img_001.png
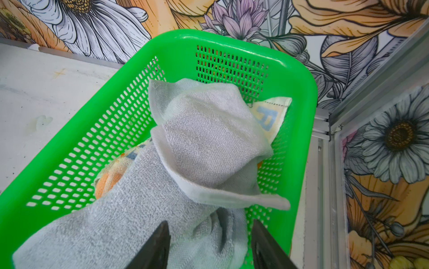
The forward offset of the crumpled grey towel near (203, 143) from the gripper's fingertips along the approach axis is 78 millimeters.
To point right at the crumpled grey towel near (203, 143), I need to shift 5 millimeters left and 15 millimeters up.
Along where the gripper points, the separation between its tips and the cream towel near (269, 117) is 175 millimeters.
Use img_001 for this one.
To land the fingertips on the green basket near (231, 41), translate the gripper 37 millimeters right, 114 millimeters up and 221 millimeters forward.
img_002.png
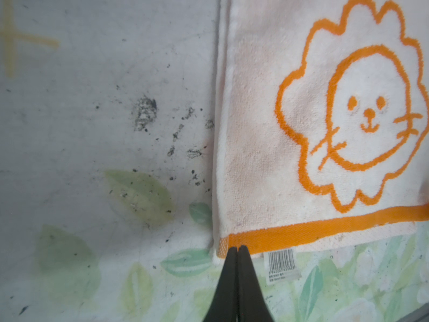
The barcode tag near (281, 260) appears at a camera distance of 147 millimeters.
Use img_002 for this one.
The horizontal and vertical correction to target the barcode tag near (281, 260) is 37 millimeters right and 50 millimeters down.
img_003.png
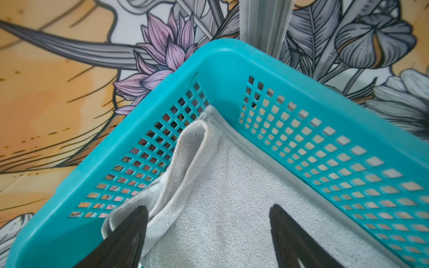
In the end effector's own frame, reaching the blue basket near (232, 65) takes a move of 24 millimeters right, 74 millimeters up and 95 millimeters forward.
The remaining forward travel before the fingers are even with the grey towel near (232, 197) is 66 millimeters.
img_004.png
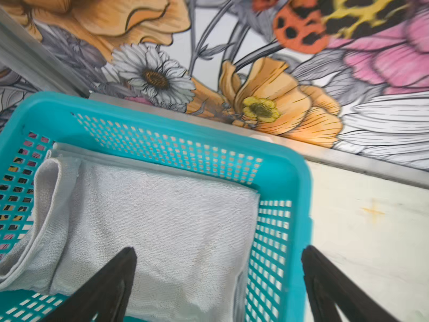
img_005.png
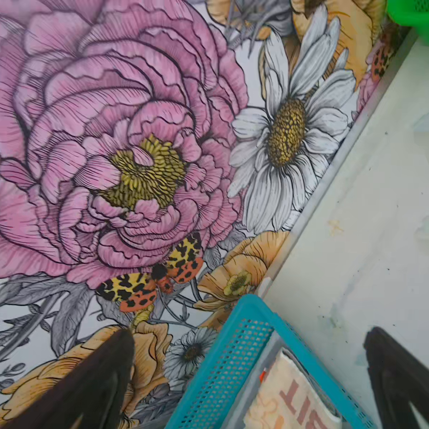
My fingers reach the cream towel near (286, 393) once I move 59 millimeters right, 320 millimeters down and 149 millimeters forward.
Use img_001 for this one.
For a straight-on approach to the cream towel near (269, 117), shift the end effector 100 millimeters right and 12 millimeters up.
